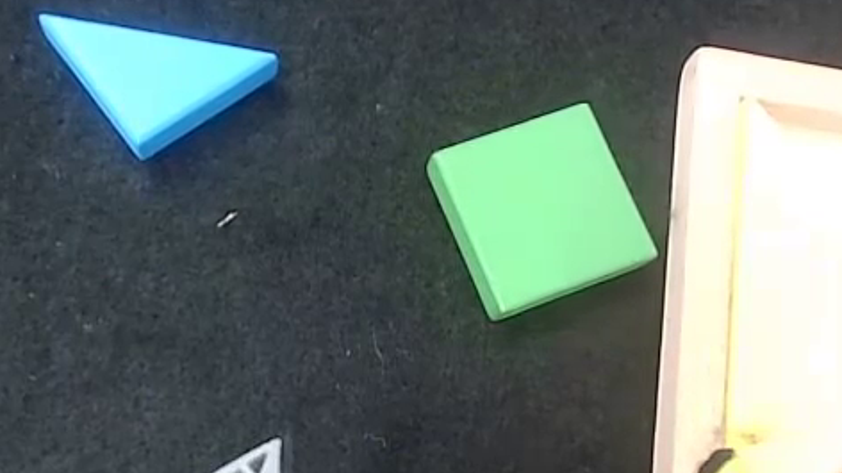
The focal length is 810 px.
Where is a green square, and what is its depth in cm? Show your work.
Pixel: (543, 209)
Edges: (505, 127), (575, 291)
Size in pixels = sqrt((575 - 505)^2 + (291 - 127)^2) = 178 px
Real size ≈ 3.6 cm
Depth = focal length * real size / size in pixels = 810 * 3.6 / 178 = 16.4 cm
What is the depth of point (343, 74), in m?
0.17
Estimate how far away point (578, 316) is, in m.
0.16
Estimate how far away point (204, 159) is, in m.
0.17
